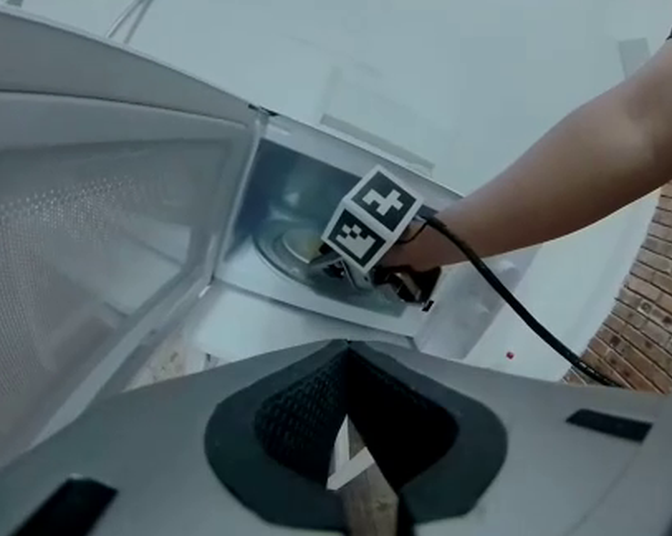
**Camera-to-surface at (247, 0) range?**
Around 371 mm.

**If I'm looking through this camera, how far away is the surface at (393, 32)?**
Around 431 mm.

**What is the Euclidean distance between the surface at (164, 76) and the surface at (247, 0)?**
Around 625 mm.

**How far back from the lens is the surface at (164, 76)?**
Around 85 mm.

